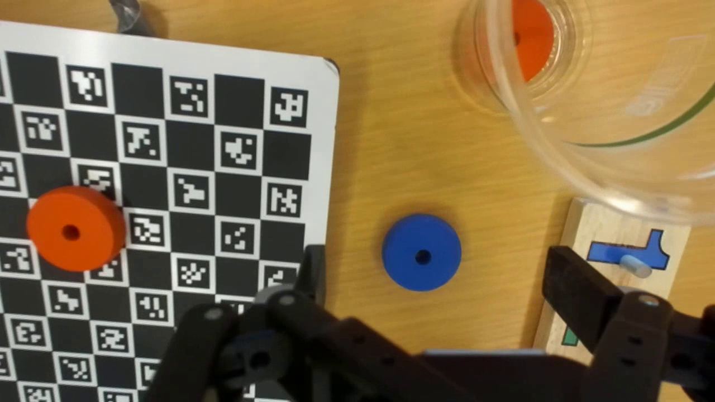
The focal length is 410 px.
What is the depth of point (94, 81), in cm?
16.3
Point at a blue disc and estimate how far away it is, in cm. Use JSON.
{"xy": [422, 252], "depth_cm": 19.9}
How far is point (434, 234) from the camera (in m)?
0.19
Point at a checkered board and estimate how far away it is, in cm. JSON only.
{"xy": [235, 196], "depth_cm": 17.9}
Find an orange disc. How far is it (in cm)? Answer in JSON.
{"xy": [533, 37], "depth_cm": 16.8}
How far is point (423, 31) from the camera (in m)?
0.18
